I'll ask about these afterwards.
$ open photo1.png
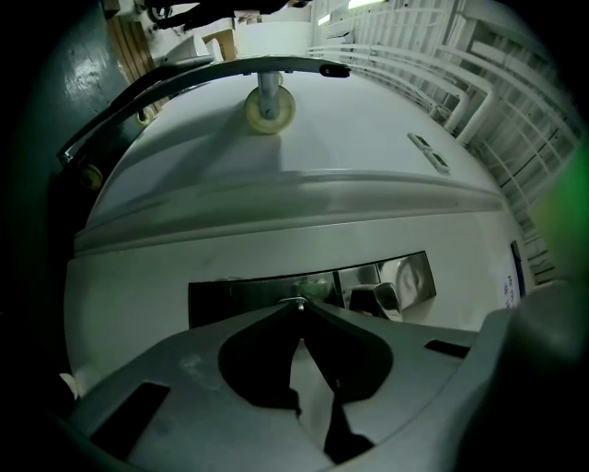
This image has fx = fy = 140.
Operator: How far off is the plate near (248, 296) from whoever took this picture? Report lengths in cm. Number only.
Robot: 13.2
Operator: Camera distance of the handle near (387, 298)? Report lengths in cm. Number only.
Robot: 9.4
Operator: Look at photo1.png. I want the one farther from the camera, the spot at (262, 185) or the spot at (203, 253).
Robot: spot at (262, 185)
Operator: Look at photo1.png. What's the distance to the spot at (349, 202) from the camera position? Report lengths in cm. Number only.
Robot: 20.3
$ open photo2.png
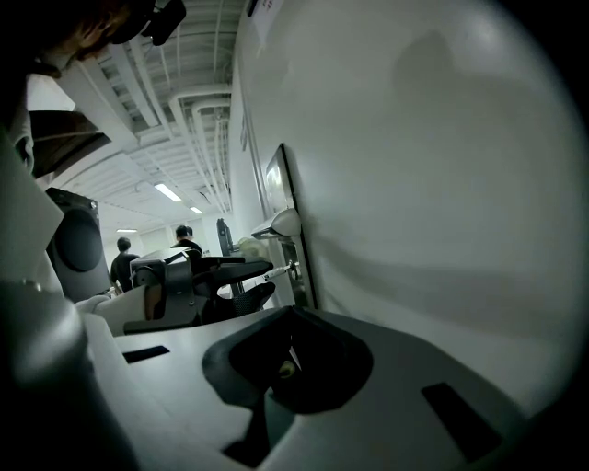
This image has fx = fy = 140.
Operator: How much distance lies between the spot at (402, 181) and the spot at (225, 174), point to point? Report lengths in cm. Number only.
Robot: 285.4
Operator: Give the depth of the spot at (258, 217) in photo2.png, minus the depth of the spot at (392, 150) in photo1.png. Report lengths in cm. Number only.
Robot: 30.1
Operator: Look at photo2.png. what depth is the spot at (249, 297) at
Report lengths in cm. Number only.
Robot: 17.8
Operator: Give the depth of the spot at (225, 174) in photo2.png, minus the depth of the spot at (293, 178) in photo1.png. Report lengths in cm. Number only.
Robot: 210.2
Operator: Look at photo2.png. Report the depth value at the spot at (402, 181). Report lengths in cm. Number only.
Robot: 7.2
